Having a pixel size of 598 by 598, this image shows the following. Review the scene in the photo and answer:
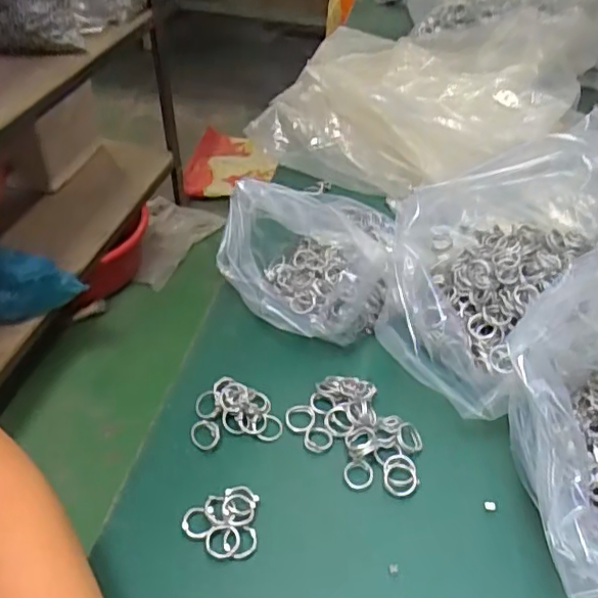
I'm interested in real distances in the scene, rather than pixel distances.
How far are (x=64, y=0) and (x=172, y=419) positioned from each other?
973 mm

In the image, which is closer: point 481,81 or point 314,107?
point 314,107

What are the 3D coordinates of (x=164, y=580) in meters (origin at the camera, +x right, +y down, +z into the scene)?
(-0.080, 0.166, 0.351)

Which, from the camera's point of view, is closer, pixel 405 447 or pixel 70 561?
pixel 70 561

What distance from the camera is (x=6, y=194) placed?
144.1 centimetres

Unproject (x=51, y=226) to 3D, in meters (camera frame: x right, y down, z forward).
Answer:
(-0.693, -0.201, 1.730)

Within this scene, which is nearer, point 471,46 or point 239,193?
point 239,193

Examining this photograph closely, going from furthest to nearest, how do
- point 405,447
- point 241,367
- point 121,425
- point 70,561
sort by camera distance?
point 121,425
point 241,367
point 405,447
point 70,561

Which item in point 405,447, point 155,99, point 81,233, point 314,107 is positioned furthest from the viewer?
point 155,99

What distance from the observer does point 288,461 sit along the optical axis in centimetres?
41.7

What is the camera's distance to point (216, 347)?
497 millimetres

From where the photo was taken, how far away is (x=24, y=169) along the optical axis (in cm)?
138.9

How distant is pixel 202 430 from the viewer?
0.43m

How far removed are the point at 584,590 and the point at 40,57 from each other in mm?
1189

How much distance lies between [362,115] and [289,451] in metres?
0.40

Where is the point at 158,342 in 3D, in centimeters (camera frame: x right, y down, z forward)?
(-32.6, 10.3, 141.9)

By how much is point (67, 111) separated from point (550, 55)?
946 millimetres

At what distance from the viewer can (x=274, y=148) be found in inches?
27.12

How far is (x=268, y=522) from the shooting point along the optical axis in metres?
0.38

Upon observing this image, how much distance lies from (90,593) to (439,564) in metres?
0.20

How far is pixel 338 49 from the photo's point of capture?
90.5 cm

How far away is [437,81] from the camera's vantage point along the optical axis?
822mm

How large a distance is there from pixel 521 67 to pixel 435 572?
700 millimetres
